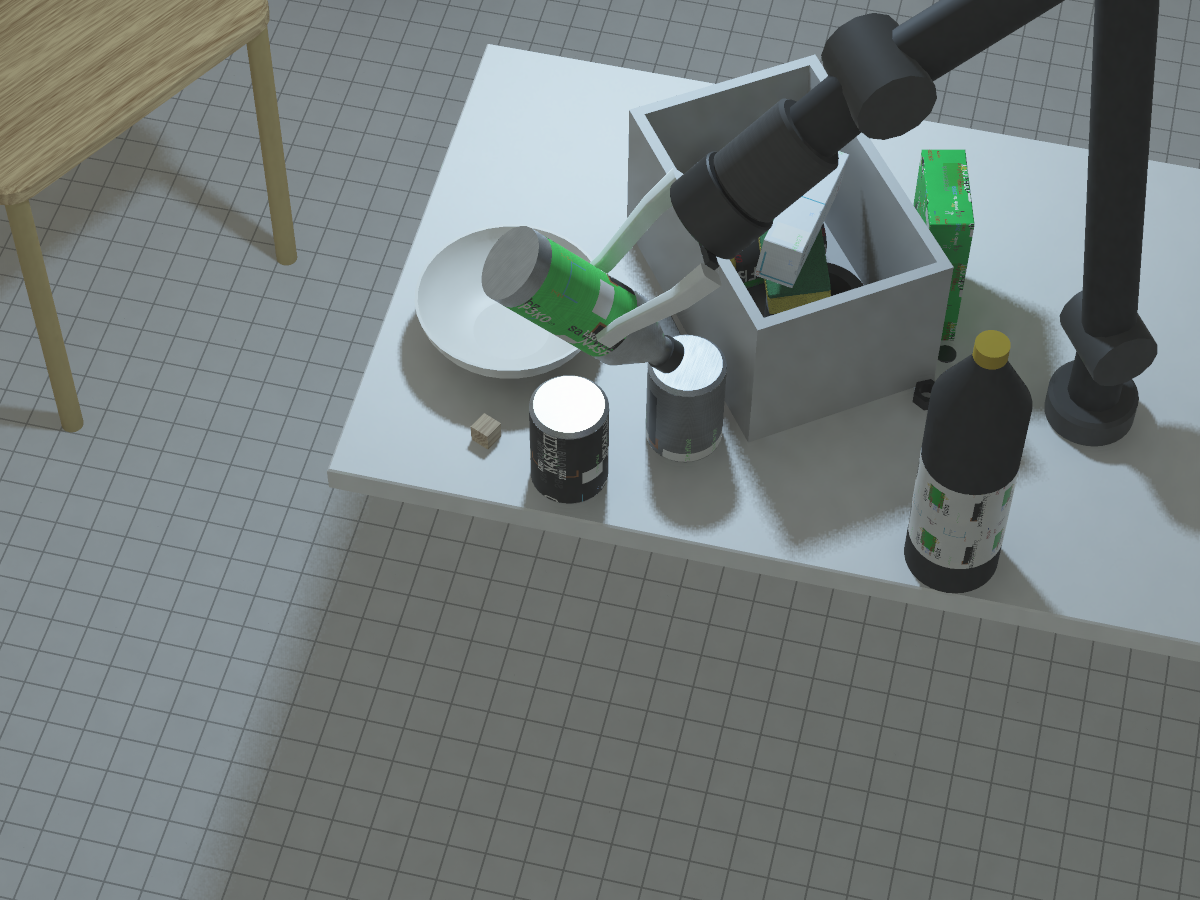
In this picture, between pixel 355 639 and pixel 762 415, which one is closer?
pixel 762 415

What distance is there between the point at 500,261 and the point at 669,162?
0.449 m

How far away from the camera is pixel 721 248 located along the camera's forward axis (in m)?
2.093

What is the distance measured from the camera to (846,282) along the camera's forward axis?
2601 millimetres

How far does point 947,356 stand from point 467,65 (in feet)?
4.478

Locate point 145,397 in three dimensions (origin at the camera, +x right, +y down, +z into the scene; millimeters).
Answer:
(-587, -68, 3415)

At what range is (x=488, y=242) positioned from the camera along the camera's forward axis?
8.667 feet

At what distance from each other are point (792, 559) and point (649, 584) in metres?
0.794

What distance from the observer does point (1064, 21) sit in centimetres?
383.9

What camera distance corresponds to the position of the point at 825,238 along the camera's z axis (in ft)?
8.593

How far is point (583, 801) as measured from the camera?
3.064m

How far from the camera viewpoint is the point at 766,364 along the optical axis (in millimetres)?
2456

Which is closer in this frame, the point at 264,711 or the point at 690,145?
the point at 690,145

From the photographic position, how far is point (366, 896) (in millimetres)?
2989

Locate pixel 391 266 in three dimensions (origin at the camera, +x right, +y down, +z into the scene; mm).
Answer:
(-280, -246, 3551)

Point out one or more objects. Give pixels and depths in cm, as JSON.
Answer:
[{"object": "cube", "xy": [486, 431], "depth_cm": 252.5}, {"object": "box", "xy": [798, 230], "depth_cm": 245.2}]

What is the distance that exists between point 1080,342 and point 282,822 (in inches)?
44.60

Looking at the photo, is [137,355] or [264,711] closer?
[264,711]
